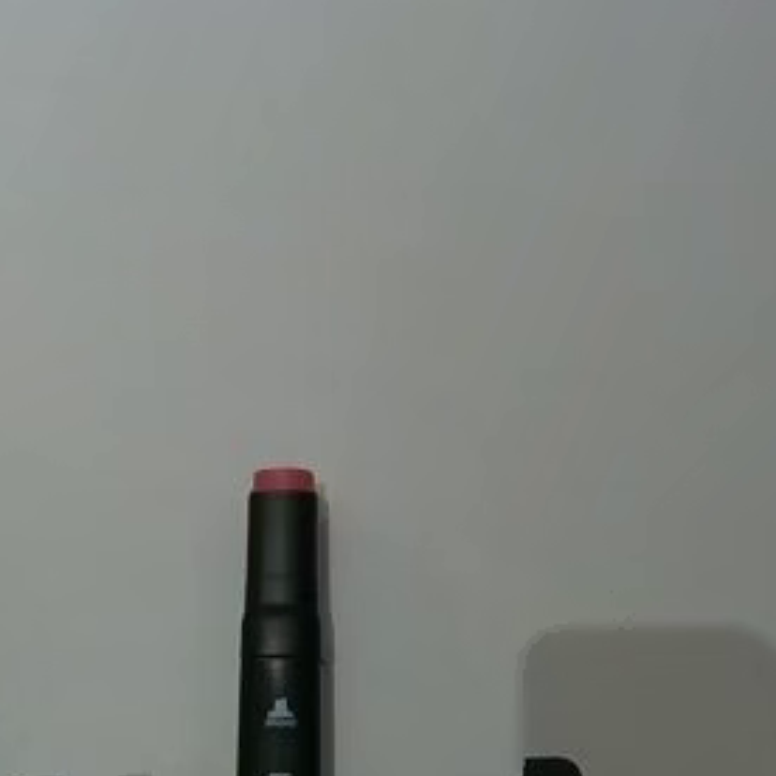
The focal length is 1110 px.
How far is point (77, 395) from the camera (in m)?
0.237
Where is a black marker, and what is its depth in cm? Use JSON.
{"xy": [279, 732], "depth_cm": 19.1}
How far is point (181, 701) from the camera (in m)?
0.214
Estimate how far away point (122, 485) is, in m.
0.229
